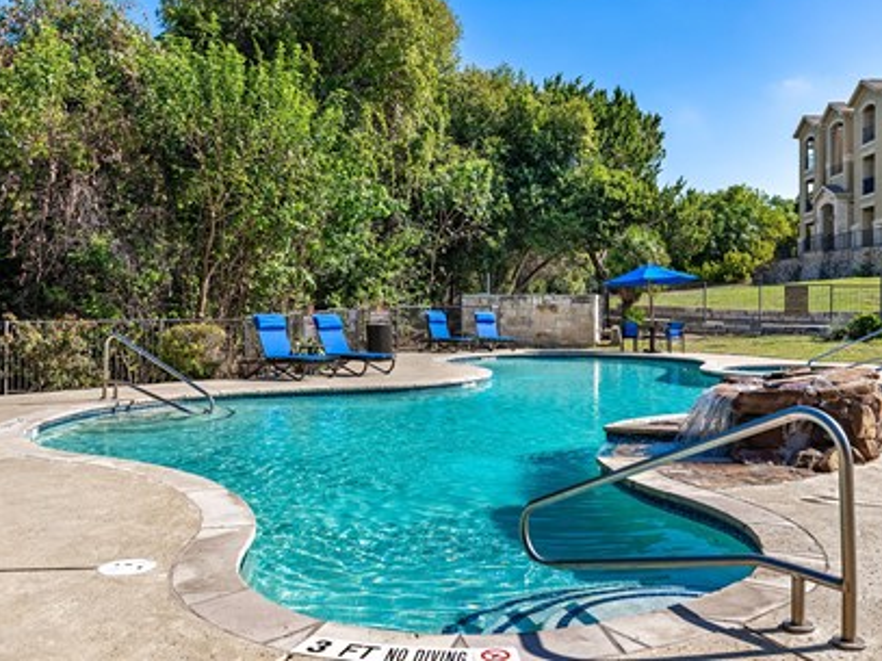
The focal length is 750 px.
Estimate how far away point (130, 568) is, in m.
3.873
